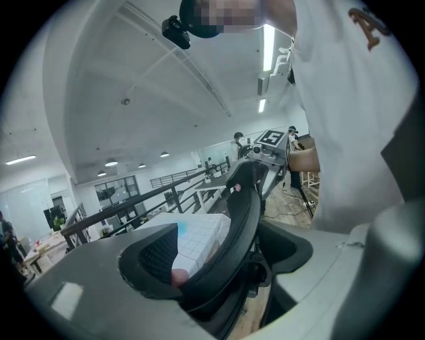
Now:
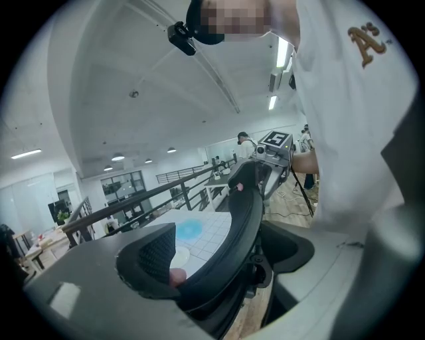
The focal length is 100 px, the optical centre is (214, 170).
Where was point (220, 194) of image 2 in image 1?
[212, 196]
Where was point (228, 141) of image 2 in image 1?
[220, 144]
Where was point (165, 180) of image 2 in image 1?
[159, 184]
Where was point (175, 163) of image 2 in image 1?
[169, 167]
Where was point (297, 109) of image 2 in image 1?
[287, 110]
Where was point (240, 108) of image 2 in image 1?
[230, 112]
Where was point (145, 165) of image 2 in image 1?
[139, 169]
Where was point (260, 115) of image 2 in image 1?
[250, 118]
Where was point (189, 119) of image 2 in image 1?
[181, 124]
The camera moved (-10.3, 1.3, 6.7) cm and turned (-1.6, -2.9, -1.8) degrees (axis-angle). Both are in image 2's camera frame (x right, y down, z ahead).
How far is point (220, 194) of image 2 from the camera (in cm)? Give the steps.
Same point in image 1: (212, 196)
Lens distortion: small
Without the rotation = (212, 196) rotated by (1.6, 2.9, 1.8) degrees = (216, 193)
Disparity in x = 216 - 220 = -4 px, too small to triangulate
Depth by eye ~ 290.8 cm
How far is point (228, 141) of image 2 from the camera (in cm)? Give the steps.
Same point in image 1: (220, 144)
Lens distortion: small
Without the rotation = (220, 144) rotated by (1.6, 2.9, 1.8) degrees = (226, 141)
Disparity in x = 226 - 228 = -2 px, too small to triangulate
Depth by eye ~ 502.2 cm
